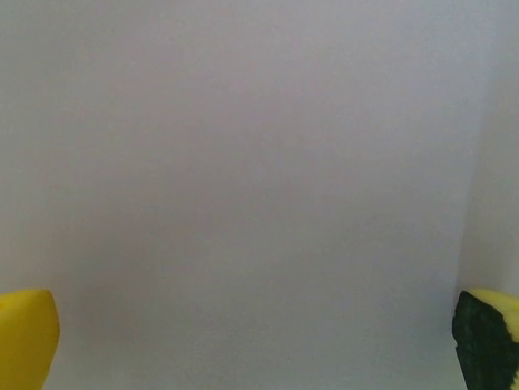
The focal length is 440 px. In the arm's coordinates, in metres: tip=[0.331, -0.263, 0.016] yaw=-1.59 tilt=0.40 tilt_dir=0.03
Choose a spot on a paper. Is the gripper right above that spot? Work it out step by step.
Paper: at (192, 114)
Where the gripper would land: (247, 306)
Offset right in the image ≈ -0.011 m
Offset up in the image ≈ 0.043 m
Image right, in the arm's axes = (cos(yaw), sin(yaw)) = (cos(-1.59), sin(-1.59)) = (-0.019, -1.000)
Image up, in the arm's axes = (-sin(yaw), cos(yaw)) = (1.000, -0.019)
Move = offset right × image right + offset up × image up = -0.011 × (-0.019, -1.000) + 0.043 × (1.000, -0.019) = (0.043, 0.010) m
Target = tip + move = (0.331, -0.263) + (0.043, 0.010) = (0.374, -0.253) m
Distance to move = √(0.043² + 0.010²) = 0.044 m
Lined up (within 0.02 m)? 0.044 ≥ 0.02, so no
